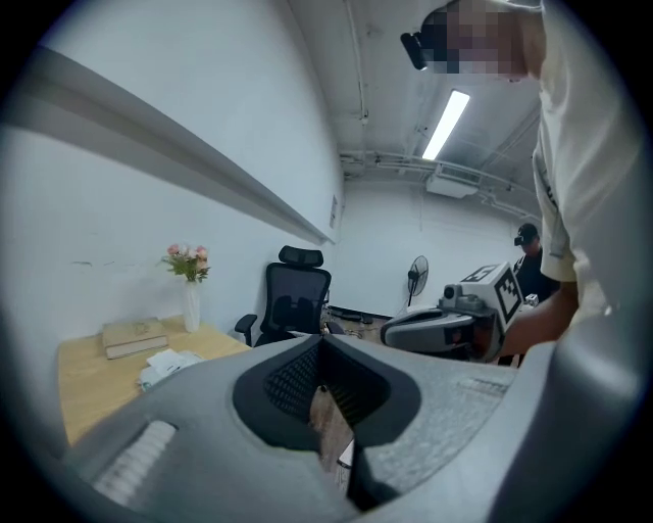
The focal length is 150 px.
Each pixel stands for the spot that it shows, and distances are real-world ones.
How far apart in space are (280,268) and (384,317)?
2797 mm

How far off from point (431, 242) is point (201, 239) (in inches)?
149.45

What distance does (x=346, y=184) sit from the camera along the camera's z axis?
346.9 cm

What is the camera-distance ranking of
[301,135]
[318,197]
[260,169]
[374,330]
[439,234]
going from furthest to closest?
[439,234] > [374,330] > [318,197] > [301,135] > [260,169]

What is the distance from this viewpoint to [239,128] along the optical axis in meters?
0.541

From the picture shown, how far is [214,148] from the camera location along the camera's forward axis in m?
0.466

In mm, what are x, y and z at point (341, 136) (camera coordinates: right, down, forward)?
(280, -2061, 2169)

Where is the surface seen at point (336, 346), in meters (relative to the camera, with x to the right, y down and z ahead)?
(0.007, 0.052, 0.084)

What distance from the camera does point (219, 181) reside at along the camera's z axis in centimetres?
68.7

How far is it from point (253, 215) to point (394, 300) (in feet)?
10.328

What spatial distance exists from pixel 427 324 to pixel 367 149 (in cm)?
324.6

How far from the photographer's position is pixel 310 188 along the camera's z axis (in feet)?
5.039

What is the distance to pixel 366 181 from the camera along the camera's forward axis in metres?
3.376

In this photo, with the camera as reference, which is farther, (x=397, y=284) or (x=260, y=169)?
(x=397, y=284)

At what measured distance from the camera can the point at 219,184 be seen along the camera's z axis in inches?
27.24

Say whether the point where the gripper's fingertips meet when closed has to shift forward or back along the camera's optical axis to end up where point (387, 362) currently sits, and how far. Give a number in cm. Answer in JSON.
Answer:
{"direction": "back", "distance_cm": 4.7}

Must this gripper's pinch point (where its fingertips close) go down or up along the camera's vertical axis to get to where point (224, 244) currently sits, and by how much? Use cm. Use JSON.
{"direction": "up", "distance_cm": 13.9}

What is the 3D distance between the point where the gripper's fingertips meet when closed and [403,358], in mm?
55

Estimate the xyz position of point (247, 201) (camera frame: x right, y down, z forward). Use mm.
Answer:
(-512, -382, 925)

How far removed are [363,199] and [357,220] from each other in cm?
51.8

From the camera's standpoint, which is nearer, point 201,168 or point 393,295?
point 201,168

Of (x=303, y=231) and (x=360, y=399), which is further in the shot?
(x=303, y=231)

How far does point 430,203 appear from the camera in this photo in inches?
119.50

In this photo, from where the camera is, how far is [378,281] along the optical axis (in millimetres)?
3211

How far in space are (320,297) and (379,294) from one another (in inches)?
92.11

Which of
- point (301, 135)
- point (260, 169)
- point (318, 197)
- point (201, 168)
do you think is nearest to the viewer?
point (201, 168)

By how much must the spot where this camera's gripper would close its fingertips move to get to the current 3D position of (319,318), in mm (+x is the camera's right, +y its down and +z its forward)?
(-46, 427, 1095)
